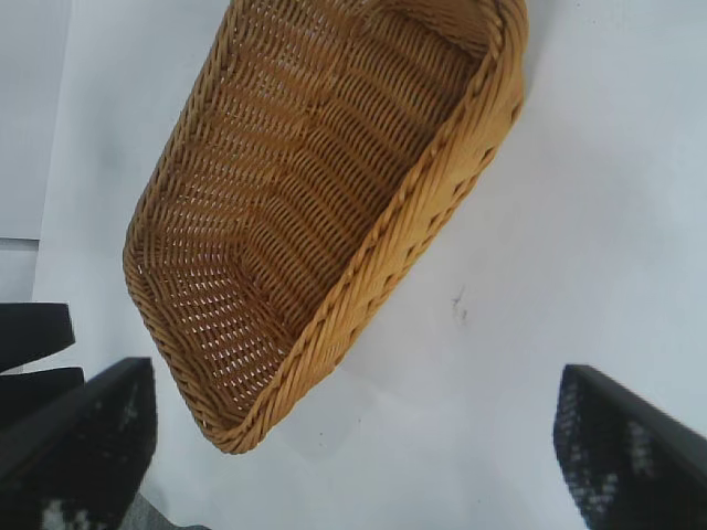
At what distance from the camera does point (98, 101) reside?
1.958ft

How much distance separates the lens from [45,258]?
2.120 ft

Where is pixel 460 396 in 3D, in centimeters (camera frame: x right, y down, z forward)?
(5.7, 8.0, 31.4)

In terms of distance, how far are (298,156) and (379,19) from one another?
0.347ft

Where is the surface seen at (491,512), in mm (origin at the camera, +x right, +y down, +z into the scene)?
(70, 136, 298)

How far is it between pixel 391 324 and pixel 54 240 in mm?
464

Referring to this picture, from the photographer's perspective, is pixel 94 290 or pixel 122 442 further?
pixel 94 290

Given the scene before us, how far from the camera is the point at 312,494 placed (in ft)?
1.236

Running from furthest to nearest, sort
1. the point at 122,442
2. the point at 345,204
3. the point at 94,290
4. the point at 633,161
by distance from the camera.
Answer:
the point at 94,290, the point at 345,204, the point at 633,161, the point at 122,442

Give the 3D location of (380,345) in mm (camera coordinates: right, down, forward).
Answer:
(15, 57, 350)

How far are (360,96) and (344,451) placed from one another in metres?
0.229

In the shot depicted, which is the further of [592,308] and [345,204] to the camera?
[345,204]

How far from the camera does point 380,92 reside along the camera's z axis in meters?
0.362

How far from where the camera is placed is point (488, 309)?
0.307 meters

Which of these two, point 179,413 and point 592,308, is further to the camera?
point 179,413

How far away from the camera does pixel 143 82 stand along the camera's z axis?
54.6 centimetres

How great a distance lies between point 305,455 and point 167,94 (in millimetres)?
341

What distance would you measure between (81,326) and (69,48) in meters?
0.319

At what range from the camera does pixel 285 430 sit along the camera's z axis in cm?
39.6

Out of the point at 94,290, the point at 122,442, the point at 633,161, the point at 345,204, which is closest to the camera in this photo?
the point at 122,442

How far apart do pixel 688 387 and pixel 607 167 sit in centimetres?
10.6

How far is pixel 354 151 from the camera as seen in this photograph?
0.372m

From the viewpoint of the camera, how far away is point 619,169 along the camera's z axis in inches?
10.71
